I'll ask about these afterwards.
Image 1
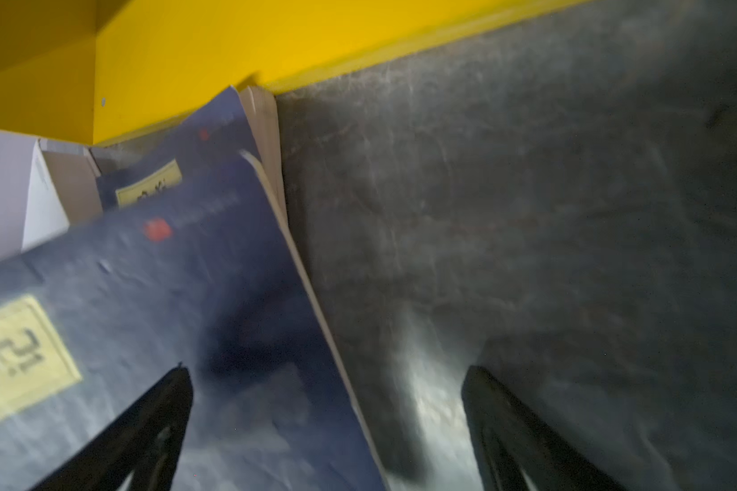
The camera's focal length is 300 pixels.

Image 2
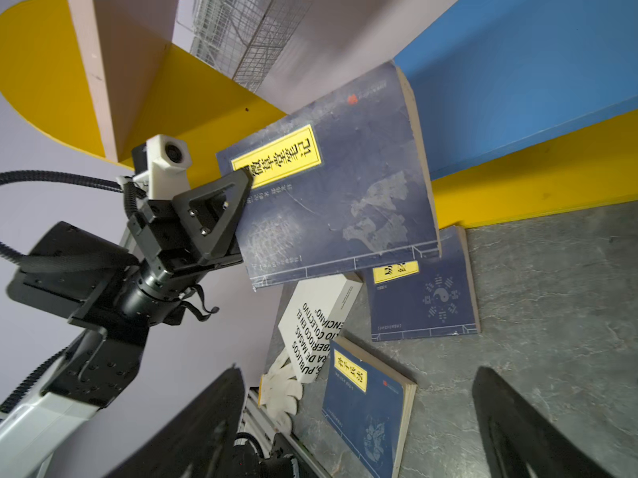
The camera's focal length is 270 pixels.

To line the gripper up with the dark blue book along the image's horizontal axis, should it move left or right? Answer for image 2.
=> right
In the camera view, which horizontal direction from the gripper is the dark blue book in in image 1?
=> left
